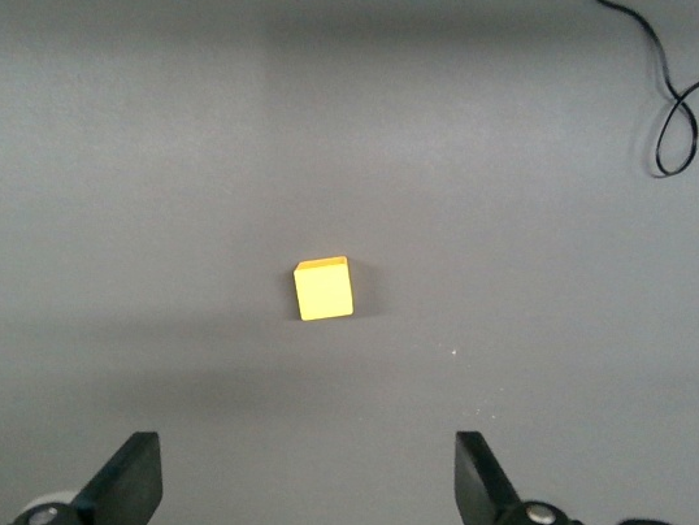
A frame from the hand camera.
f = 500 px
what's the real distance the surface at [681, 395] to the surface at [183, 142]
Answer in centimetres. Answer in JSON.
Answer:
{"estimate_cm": 59.7}
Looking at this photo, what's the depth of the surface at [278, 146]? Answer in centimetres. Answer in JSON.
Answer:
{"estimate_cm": 50.8}
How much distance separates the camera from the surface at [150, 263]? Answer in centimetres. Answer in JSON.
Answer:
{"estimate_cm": 52.4}
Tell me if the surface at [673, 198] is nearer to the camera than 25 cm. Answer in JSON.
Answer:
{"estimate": false}
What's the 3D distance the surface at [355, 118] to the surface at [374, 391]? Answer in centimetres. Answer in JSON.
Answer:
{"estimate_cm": 29.0}
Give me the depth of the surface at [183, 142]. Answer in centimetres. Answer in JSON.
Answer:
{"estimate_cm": 50.6}
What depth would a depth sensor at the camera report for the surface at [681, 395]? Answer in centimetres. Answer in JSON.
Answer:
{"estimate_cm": 55.6}
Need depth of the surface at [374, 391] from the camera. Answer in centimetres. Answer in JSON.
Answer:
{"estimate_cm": 55.0}
